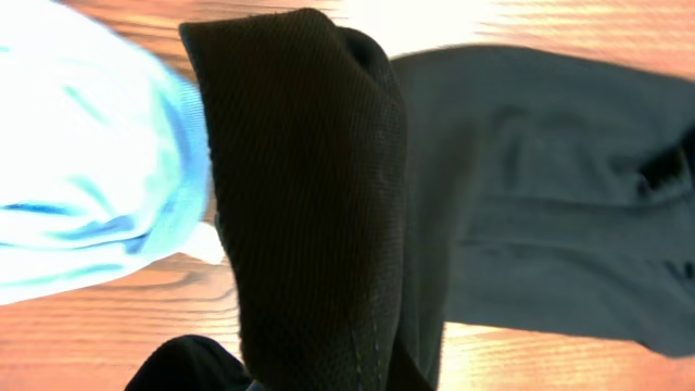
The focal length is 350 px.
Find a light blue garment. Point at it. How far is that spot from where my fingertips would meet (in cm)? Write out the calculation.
Where the fingertips would meet: at (344, 321), depth ≈ 9.5 cm
Light blue garment: at (104, 163), depth ≈ 21.3 cm
Ahead = object depth − fingertip depth = 21.3 − 9.5 = 11.8 cm
Right of the fingertips ≈ -14.7 cm
Down from the fingertips ≈ -5.4 cm
Straight-line distance = √(ahead² + right² + down²) = √(11.8² + (-14.7)² + (-5.4)²) = 19.6 cm
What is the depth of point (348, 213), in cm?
6.8
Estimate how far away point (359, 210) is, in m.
0.069
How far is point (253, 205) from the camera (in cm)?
6.5
